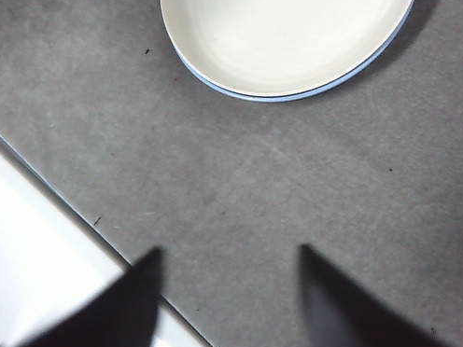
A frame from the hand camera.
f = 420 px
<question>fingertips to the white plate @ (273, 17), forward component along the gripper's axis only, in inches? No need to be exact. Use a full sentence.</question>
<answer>The along-axis distance from the fingertips to the white plate @ (273, 17) works out to 10 in.</answer>
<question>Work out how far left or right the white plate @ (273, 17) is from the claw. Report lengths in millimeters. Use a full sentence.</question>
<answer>For the fingers to line up with the white plate @ (273, 17), the hand should shift 37 mm right.</answer>
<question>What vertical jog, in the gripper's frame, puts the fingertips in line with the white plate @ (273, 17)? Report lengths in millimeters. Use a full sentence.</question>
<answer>In the end effector's frame, the vertical correction needed to align with the white plate @ (273, 17) is 55 mm up.</answer>
